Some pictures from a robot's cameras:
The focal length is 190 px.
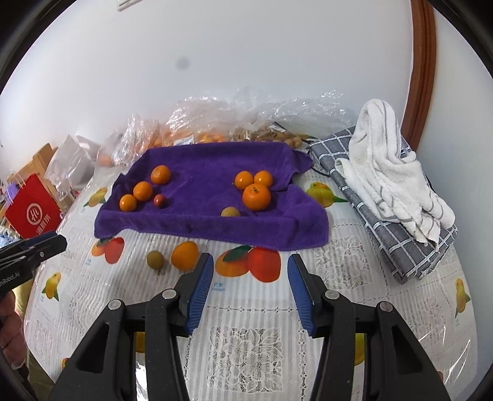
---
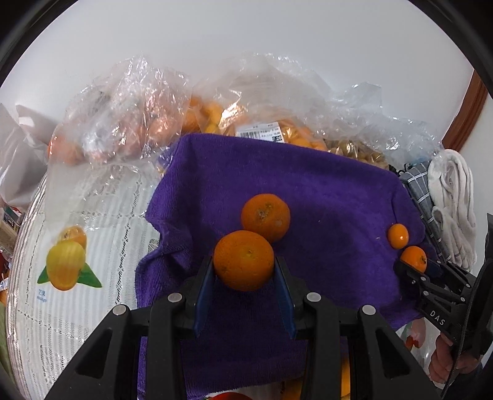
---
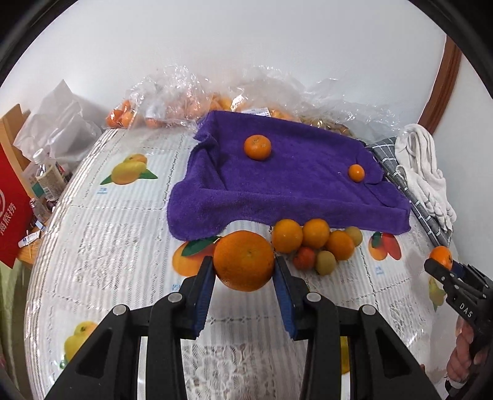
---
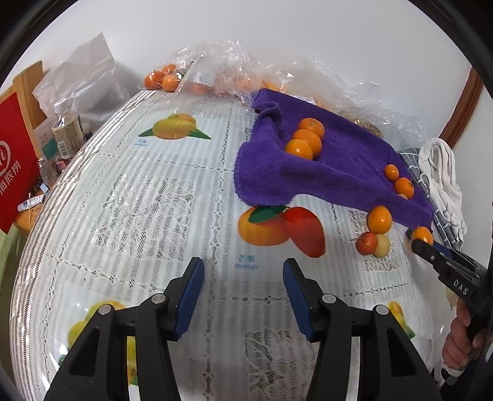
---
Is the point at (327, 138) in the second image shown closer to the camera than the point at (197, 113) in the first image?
Yes.
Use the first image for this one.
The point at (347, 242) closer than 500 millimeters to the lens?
Yes.
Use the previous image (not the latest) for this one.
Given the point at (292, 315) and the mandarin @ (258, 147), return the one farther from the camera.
mandarin @ (258, 147)
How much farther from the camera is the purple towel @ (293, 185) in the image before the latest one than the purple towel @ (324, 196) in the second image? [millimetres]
47
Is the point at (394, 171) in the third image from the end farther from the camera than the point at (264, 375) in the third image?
Yes.
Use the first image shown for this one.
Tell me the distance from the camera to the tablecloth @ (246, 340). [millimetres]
170
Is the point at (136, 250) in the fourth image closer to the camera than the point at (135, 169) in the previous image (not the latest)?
Yes.
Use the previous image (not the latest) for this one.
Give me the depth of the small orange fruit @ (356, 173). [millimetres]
284
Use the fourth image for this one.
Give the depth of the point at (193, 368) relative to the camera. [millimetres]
83
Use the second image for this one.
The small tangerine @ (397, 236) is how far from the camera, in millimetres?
175
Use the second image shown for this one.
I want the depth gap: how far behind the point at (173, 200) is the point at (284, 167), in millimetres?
75
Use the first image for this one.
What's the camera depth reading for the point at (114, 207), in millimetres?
282
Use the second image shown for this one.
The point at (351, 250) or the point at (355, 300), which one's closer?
point at (355, 300)
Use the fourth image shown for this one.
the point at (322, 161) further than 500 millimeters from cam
No.
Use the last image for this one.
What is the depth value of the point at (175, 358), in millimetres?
83
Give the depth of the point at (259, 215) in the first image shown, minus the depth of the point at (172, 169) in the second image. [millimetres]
133
